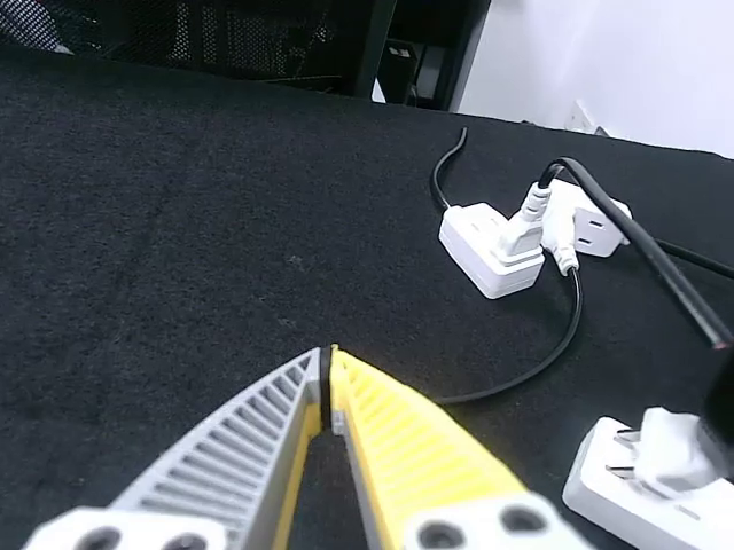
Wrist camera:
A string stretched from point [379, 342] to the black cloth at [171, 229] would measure 0.11 m.
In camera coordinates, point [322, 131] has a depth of 0.33 m.
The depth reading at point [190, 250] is 0.23 m.
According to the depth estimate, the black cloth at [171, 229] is 0.24 m from the camera.
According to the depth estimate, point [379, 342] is 0.21 m from the camera.
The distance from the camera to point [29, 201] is 0.24 m.
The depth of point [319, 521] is 0.16 m.
